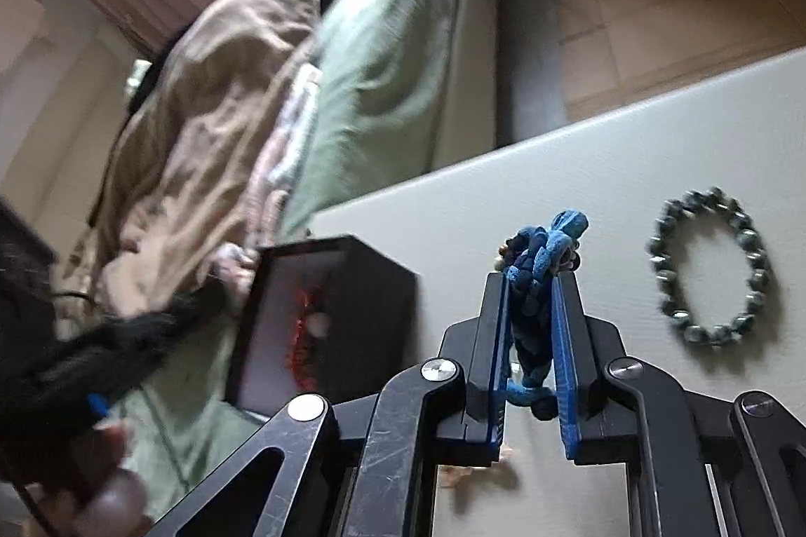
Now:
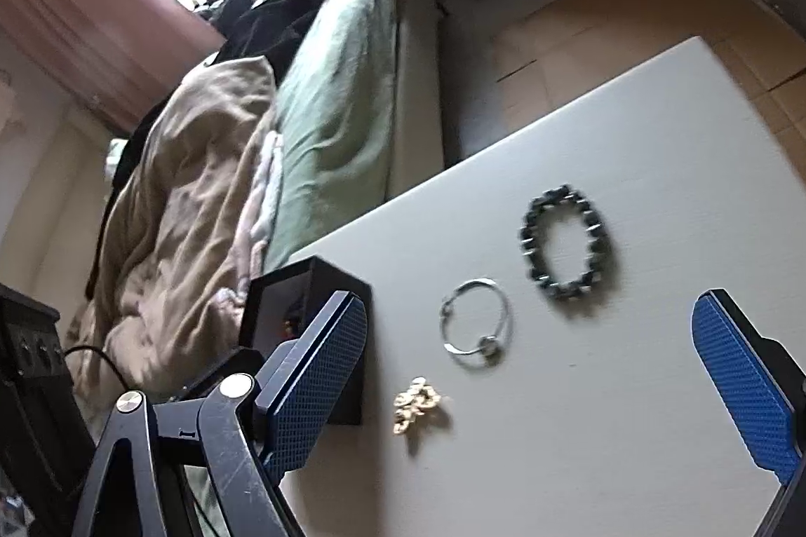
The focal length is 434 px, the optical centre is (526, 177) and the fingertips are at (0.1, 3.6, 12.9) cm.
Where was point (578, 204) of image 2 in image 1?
[735, 218]
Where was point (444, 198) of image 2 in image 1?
[527, 177]
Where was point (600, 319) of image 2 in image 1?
[754, 380]
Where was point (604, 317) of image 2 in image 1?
[759, 378]
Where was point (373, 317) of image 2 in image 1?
[418, 318]
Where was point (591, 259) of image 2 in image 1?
[751, 300]
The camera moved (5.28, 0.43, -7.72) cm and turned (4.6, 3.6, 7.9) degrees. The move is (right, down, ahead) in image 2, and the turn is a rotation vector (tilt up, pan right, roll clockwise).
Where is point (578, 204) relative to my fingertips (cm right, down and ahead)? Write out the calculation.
In image 1: (735, 218)
Lens distortion: too large to triangulate
Estimated depth: about 25.4 cm
Right of the camera = (x - centre x) * depth / focal length = (578 - 526) * 25.4 / 434 = 3.0 cm
Down from the camera = (y - centre y) * depth / focal length = (204 - 177) * 25.4 / 434 = 1.6 cm
Offset = (right, down, depth) - fingertips = (3.0, 1.6, 25.4) - (0.1, 3.6, 12.9) = (2.9, -2.0, 12.5) cm
Is that point where the fingertips would close? no
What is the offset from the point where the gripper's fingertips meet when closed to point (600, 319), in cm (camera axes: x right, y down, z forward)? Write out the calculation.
In image 1: (754, 380)
Lens distortion: too large to triangulate
Estimated depth: about 21.7 cm
Right of the camera: about 3.9 cm
Down from the camera: about 7.4 cm
Offset = (right, down, depth) - fingertips = (3.9, 7.4, 21.7) - (0.1, 3.6, 12.9) = (3.8, 3.8, 8.8) cm
Is that point where the fingertips would close? no
